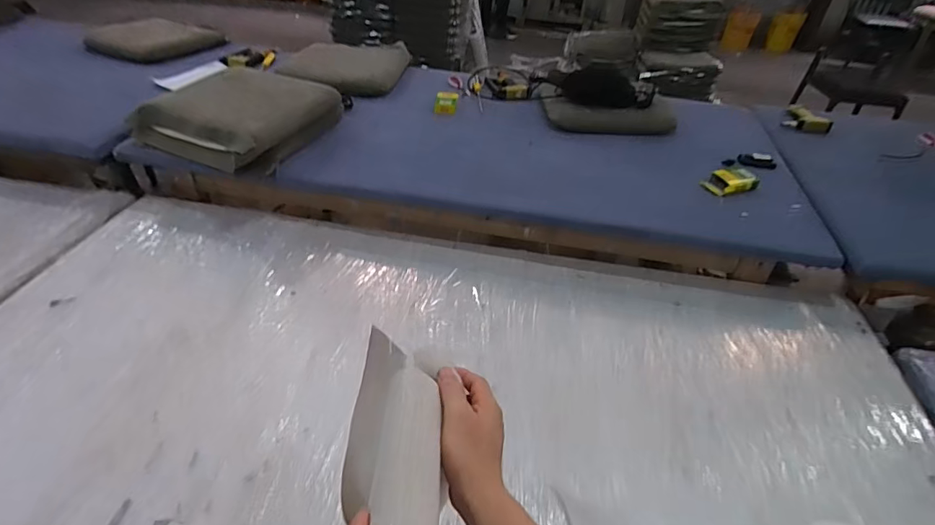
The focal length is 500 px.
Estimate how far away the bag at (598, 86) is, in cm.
170.2
